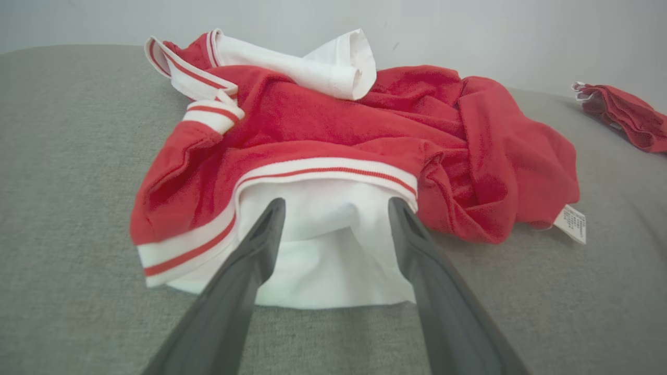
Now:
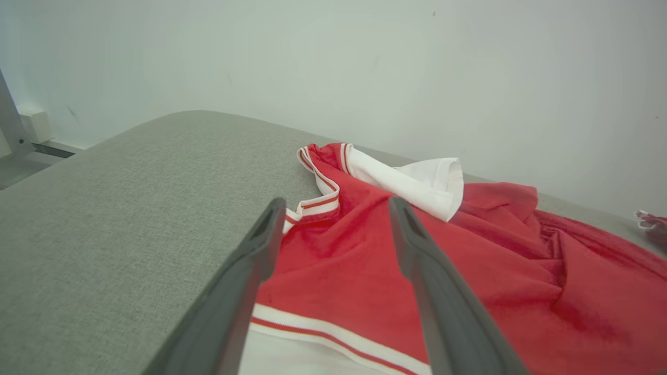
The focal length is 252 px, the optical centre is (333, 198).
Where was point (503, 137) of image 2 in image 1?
[433, 23]
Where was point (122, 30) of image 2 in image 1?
out of view
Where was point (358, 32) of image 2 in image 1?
out of view
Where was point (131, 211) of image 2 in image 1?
out of view
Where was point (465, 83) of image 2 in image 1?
out of view
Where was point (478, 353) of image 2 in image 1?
on the gripper
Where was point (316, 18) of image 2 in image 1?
out of view
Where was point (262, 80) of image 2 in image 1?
out of view
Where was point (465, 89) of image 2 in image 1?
out of view
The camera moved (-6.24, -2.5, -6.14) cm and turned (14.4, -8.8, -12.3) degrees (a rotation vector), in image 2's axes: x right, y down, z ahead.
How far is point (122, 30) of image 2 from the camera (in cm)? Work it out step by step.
In image 1: out of view, so can't triangulate
Depth ≈ 54.1 cm
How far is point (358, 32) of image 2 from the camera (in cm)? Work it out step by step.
In image 1: out of view, so can't triangulate
Depth ≈ 51.2 cm
